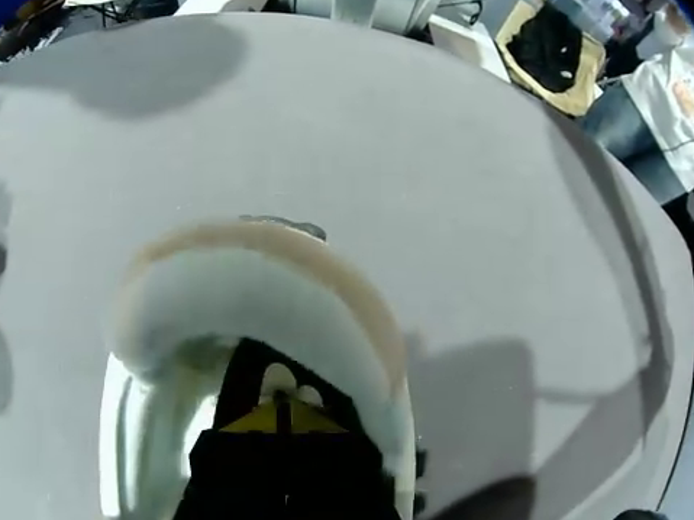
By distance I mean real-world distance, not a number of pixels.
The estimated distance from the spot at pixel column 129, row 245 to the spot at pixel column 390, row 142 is 0.17m.
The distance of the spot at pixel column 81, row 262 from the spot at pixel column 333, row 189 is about 0.15m.
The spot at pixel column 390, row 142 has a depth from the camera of 0.18m.
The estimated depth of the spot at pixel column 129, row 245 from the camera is 0.14m.
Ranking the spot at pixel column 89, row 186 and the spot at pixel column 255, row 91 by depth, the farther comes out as the spot at pixel column 255, row 91.
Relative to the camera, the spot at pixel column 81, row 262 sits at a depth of 0.13m.
